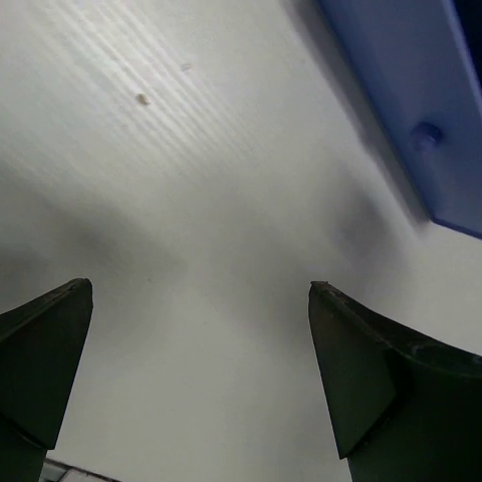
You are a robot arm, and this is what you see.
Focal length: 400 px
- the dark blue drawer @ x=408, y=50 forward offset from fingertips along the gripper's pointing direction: 13 centimeters
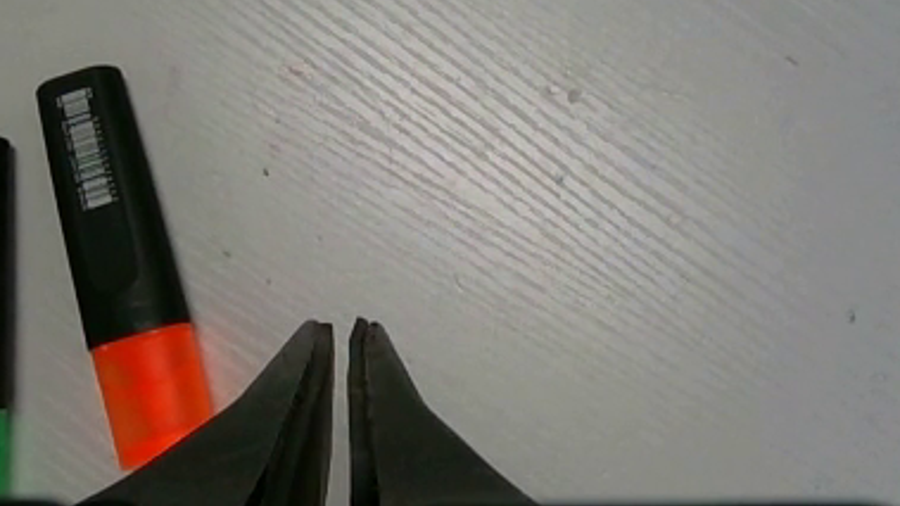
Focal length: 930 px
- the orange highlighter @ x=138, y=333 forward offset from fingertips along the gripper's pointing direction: 5 centimeters
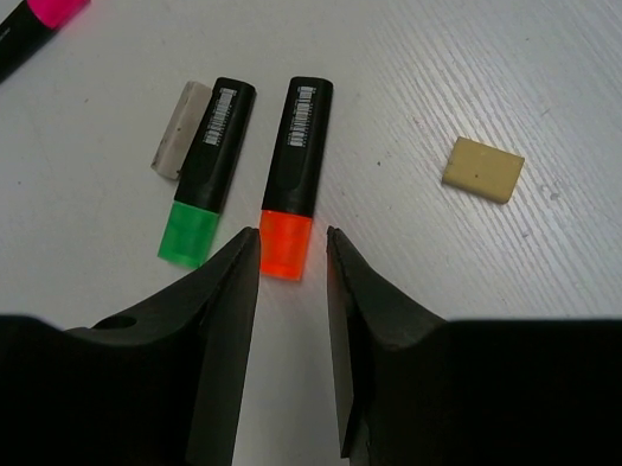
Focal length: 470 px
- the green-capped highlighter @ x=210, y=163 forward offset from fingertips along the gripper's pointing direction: 9 centimeters
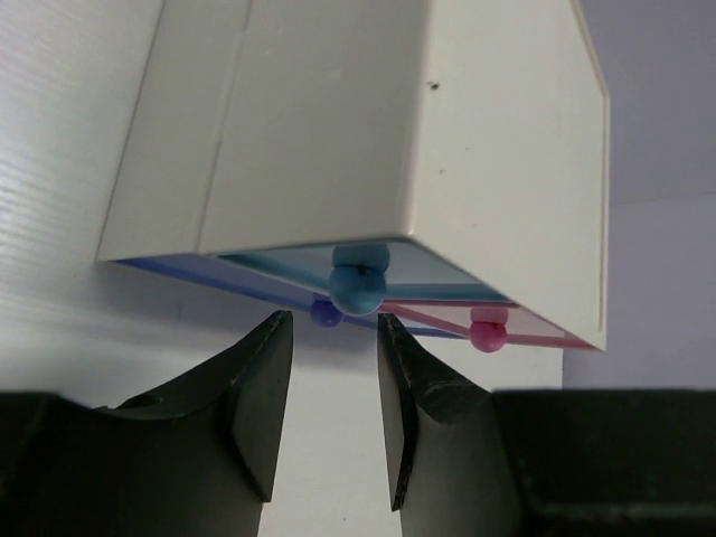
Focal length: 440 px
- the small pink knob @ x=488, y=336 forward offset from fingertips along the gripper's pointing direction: 4 centimeters
